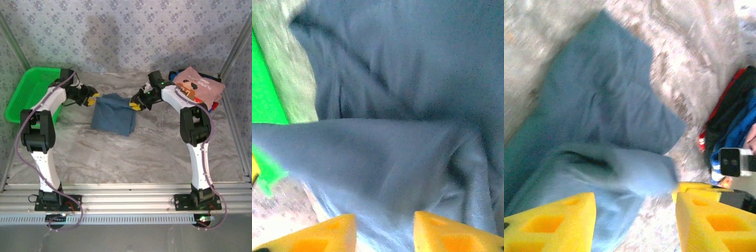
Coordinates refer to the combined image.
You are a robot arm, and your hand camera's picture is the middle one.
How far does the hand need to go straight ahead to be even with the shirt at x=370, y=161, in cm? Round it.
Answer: Looks like 5 centimeters.
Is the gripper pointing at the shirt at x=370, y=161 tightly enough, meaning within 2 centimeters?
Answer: Yes.
